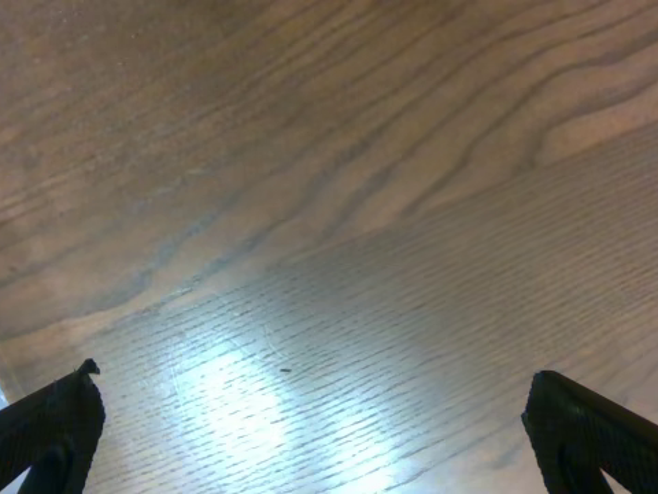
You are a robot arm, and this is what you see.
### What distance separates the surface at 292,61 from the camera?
It's roughly 22.1 cm from the lens.

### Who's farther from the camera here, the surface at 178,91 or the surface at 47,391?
Probably the surface at 178,91.

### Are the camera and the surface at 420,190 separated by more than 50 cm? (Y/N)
N.

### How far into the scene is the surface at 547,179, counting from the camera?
The depth is 24.7 cm.

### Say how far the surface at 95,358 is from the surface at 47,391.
Somewhere around 19.2 cm.

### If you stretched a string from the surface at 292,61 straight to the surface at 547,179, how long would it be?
Close to 15.1 cm.

